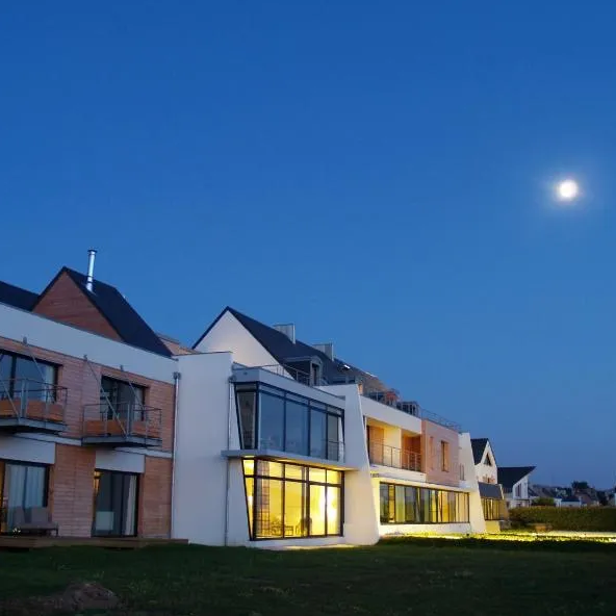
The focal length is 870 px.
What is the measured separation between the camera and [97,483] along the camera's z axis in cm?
2288

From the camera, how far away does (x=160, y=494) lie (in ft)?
82.7

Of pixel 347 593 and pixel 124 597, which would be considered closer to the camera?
pixel 124 597

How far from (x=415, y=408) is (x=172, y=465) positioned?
17699mm

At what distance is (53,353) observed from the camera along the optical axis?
21577 millimetres

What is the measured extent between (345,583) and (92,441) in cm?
1020

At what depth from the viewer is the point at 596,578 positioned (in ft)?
52.0

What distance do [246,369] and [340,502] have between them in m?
7.47

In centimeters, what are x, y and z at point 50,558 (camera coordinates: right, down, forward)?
(-460, 447, 1559)

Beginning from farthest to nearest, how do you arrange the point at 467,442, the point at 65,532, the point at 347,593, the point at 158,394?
1. the point at 467,442
2. the point at 158,394
3. the point at 65,532
4. the point at 347,593

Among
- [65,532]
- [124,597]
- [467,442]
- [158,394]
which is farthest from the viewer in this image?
[467,442]

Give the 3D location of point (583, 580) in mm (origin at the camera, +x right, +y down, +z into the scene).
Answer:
(4881, 4827, 15470)

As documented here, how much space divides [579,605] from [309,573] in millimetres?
4971

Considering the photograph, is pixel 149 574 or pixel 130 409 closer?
pixel 149 574

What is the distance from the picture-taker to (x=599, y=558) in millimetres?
21695

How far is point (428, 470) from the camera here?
40.0m

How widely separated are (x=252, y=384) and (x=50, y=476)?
6.78 metres

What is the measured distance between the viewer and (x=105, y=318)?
90.7ft

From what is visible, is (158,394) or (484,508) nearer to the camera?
(158,394)

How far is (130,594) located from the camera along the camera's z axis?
10.8 m

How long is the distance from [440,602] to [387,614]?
153 cm

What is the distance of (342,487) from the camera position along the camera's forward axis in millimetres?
30929

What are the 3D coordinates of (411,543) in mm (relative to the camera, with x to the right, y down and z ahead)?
(3272, 7451, 27569)
